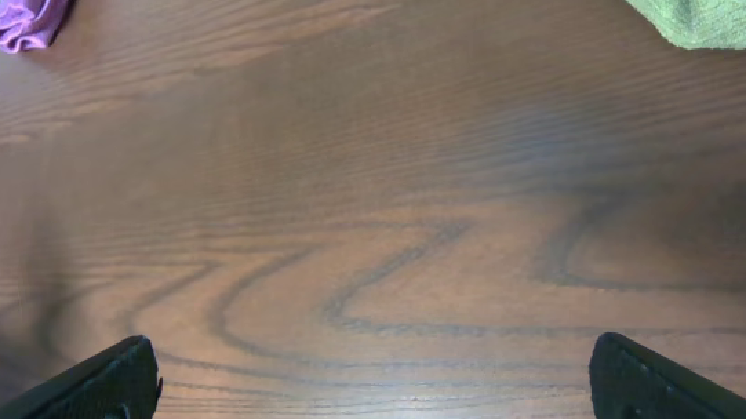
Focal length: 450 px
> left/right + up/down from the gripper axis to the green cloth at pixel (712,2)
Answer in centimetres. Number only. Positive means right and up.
(17.6, 7.2)
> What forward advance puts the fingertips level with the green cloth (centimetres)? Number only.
18.0
